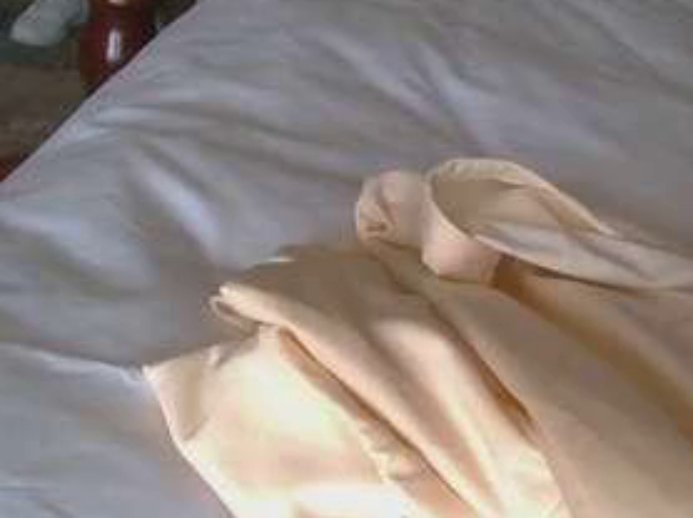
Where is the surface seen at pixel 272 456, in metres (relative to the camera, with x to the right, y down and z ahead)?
(-0.024, 0.066, 0.327)

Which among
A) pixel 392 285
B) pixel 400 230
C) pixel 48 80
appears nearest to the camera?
pixel 392 285

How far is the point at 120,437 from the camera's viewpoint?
35.3 centimetres

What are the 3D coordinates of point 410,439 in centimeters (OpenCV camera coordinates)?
(2.2, 6.1, 32.7)

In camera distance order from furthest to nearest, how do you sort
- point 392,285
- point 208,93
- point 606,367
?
point 208,93, point 392,285, point 606,367

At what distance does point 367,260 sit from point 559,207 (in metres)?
0.094

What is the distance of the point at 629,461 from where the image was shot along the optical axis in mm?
291

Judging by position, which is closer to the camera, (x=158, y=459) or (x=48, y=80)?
(x=158, y=459)

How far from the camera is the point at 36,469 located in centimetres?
33.3

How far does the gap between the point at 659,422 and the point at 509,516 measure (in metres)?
0.061

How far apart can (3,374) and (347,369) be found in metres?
0.129

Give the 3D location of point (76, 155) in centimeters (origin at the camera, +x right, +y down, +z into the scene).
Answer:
(-13.8, -5.2, 54.2)

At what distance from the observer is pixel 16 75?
2.103 meters

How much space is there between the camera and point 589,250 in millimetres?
431

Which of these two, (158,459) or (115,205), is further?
(115,205)

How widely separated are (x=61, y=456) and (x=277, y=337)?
83 mm

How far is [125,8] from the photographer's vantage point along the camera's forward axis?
1.333m

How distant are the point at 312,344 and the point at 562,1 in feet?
2.453

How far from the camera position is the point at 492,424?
32.9 centimetres

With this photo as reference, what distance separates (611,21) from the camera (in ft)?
3.134

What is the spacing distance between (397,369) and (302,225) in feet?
0.594

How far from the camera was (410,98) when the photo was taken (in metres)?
0.680

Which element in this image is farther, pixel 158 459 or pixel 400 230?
pixel 400 230
